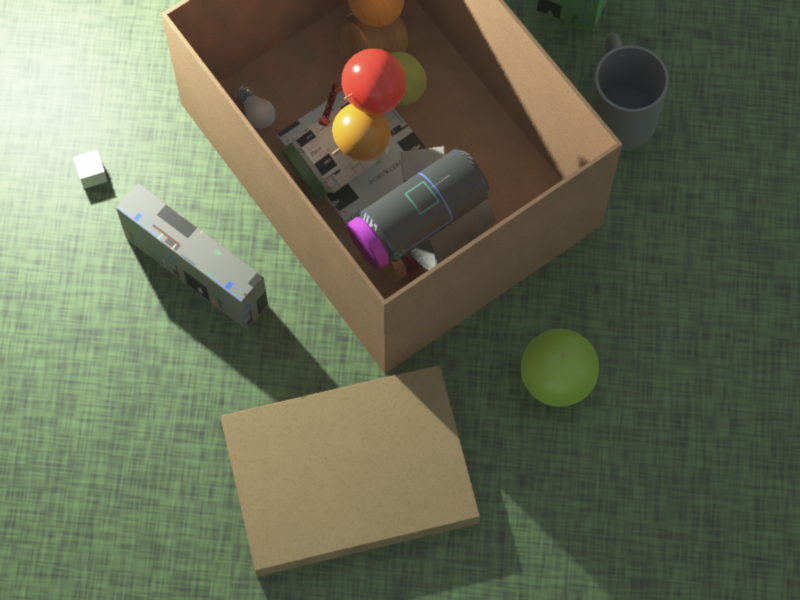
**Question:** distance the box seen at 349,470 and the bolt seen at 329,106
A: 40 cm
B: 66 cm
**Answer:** A: 40 cm

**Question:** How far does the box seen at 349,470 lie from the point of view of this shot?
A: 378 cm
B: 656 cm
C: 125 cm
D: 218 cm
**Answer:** D: 218 cm

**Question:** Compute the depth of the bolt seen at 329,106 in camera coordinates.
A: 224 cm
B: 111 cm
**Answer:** A: 224 cm

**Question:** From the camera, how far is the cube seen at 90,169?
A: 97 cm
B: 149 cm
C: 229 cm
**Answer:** C: 229 cm

